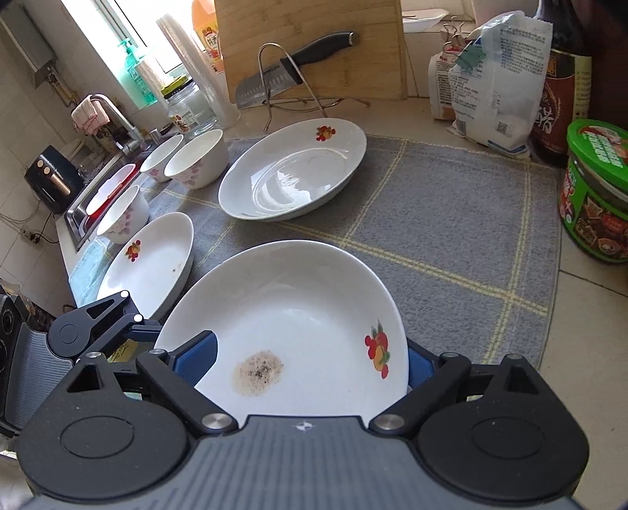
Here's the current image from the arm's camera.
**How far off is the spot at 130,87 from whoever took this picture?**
30.2 in from the camera.

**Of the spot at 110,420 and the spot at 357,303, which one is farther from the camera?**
The spot at 357,303 lies farther out.

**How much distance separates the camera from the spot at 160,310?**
The camera is 10.3 in from the spot at 160,310.

